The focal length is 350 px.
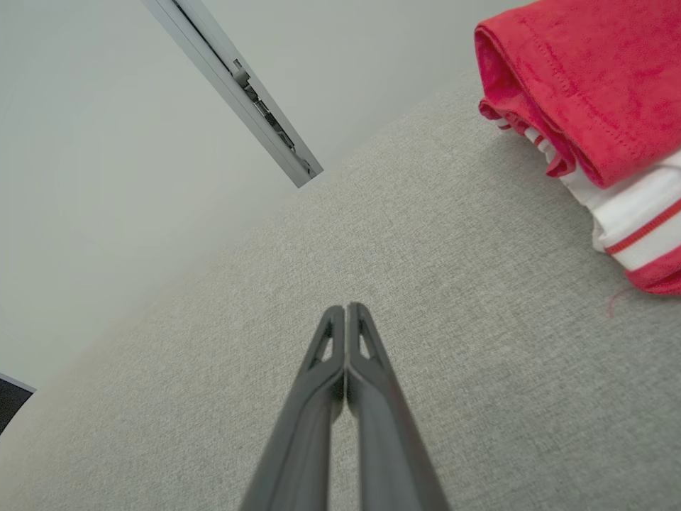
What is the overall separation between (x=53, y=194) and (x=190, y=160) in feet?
0.890

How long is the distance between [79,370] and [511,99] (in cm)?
56.0

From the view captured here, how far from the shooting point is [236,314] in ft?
0.959

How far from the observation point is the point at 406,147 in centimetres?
32.9

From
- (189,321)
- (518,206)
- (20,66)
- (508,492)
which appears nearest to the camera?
(508,492)

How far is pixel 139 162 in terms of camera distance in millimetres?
665

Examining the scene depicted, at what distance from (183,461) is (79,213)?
0.676m

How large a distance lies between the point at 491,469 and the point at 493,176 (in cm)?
17.3

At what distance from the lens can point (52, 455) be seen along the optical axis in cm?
33.1

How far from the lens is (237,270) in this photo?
357mm

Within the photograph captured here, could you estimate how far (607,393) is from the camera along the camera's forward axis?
0.122 m

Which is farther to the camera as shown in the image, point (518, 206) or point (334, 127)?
point (334, 127)

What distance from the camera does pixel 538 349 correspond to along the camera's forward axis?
0.143 m

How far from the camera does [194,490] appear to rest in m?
0.191

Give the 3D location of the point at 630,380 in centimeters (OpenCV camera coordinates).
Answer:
(10.6, 4.5, 12.1)

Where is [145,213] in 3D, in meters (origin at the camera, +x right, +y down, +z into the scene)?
(-0.398, -0.086, 0.719)

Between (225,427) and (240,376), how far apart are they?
0.035 meters

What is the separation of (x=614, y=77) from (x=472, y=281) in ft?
0.341

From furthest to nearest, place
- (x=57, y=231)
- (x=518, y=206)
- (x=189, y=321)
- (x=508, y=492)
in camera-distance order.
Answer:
(x=57, y=231) → (x=189, y=321) → (x=518, y=206) → (x=508, y=492)

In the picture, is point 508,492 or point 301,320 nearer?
point 508,492

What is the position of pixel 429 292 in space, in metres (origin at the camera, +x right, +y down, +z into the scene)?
(0.049, 0.020, 0.192)

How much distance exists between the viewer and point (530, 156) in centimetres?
22.3

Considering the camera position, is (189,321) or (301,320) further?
(189,321)
